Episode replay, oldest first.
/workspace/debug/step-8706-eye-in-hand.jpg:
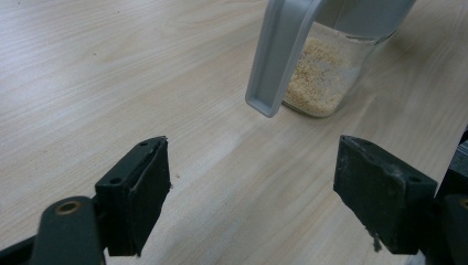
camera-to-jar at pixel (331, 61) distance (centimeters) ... 14.1
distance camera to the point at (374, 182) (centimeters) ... 7.3
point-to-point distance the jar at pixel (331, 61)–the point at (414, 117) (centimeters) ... 10.5
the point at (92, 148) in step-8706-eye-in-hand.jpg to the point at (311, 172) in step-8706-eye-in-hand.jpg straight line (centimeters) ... 13.7
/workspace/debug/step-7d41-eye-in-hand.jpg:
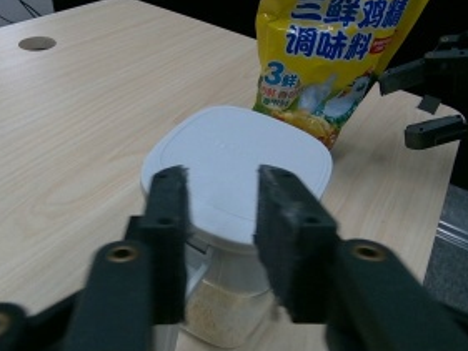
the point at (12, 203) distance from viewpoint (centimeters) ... 26.0
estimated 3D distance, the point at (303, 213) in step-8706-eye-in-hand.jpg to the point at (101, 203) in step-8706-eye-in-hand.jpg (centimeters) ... 10.5
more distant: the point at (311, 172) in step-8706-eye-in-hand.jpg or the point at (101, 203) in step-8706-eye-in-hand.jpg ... point at (311, 172) in step-8706-eye-in-hand.jpg
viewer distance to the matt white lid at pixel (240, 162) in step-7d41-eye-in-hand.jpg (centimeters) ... 16.8
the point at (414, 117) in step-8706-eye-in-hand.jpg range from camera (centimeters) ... 19.1
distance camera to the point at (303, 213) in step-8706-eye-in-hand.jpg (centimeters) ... 13.4
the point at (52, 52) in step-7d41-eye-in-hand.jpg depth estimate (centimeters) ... 44.7
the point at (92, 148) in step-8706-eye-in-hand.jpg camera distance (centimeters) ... 14.6
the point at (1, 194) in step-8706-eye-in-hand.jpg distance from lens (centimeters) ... 12.4
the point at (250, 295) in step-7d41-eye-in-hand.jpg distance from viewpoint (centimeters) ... 17.1
